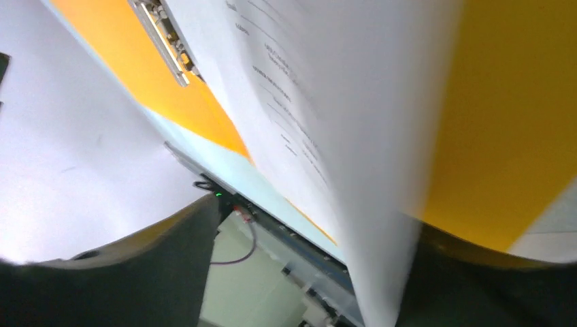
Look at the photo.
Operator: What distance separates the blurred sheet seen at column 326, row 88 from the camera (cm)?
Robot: approx. 13.3 cm
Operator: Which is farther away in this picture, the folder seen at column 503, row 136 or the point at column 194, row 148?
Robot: the point at column 194, row 148
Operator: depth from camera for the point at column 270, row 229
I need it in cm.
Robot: approx. 61.3 cm
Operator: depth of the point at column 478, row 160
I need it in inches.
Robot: approx. 4.3 in
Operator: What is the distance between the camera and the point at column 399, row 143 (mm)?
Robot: approx. 126 mm
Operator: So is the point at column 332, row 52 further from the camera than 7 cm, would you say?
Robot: yep
